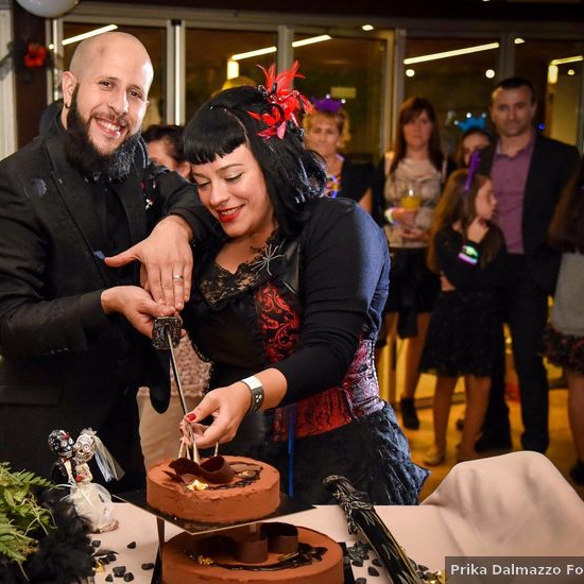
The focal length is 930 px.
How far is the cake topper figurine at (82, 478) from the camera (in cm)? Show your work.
Edges: (64, 430), (98, 533)
Actual span: about 19.1 cm
Apparent span = sqrt((98 - 64)^2 + (533 - 430)^2) = 108 px
Distance from the camera = focal length * actual span / apparent span = 930 * 19.1 / 108 = 164.5 cm
